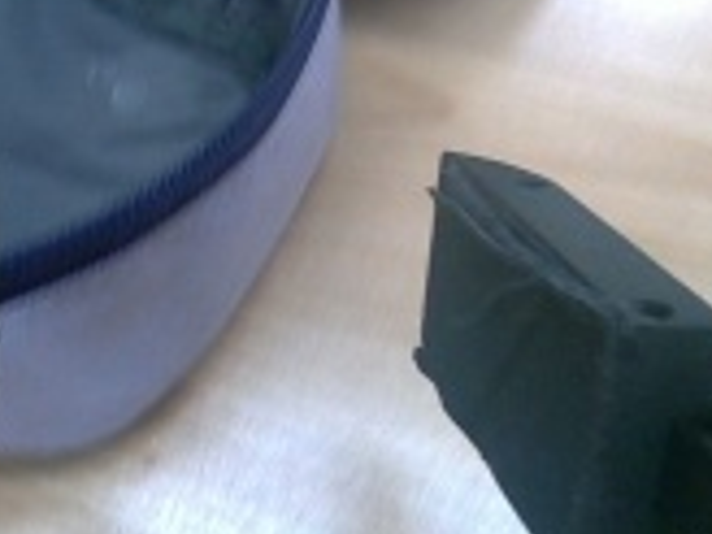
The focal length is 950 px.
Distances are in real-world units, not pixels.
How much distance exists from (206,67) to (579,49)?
0.233 feet

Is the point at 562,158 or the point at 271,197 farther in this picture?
the point at 562,158

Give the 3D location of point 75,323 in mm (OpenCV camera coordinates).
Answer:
(-35, 7, 116)

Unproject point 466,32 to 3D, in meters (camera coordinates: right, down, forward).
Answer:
(0.021, -0.046, 0.189)

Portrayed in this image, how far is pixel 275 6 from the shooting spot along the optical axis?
0.168m

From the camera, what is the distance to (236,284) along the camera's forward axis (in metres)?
0.144

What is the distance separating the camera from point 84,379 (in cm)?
12.5

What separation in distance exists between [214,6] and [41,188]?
0.051 metres

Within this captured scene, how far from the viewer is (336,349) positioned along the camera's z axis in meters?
0.154

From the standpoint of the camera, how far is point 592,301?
0.079 metres

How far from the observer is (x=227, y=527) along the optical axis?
0.139m

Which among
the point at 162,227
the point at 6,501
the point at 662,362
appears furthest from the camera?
the point at 6,501

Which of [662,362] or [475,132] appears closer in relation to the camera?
[662,362]

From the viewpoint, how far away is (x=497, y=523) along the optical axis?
14.4 cm

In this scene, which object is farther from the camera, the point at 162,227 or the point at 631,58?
the point at 631,58

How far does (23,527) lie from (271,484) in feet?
0.121

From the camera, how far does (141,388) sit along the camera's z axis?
0.136 meters

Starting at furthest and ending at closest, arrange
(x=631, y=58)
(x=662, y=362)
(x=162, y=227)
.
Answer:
1. (x=631, y=58)
2. (x=162, y=227)
3. (x=662, y=362)

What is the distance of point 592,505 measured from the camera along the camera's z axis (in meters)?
0.082

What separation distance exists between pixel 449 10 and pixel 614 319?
12.7 centimetres

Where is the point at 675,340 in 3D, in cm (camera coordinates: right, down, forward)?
(2.2, 0.5, 7.7)

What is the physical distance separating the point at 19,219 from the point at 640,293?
10.3cm

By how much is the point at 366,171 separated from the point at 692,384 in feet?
0.326
